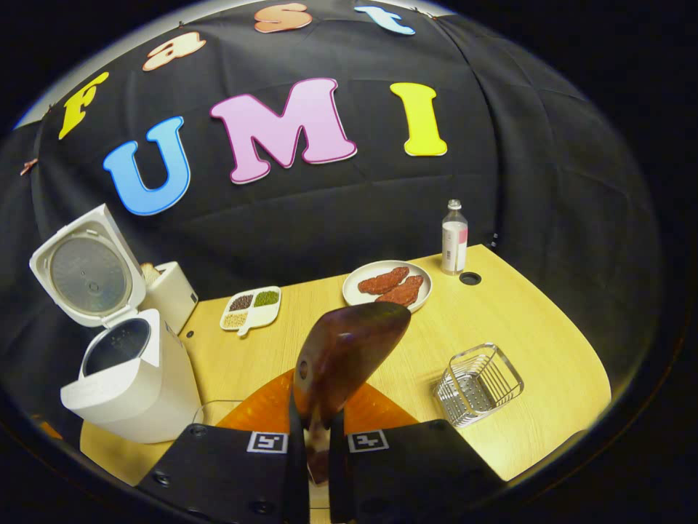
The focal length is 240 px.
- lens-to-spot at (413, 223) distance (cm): 74
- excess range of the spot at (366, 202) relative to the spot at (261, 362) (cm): 29
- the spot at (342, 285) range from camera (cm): 59
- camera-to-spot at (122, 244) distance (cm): 26
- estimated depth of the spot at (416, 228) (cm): 75
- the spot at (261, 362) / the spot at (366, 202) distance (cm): 55
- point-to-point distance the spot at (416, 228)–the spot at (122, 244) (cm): 79
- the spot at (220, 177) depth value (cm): 53
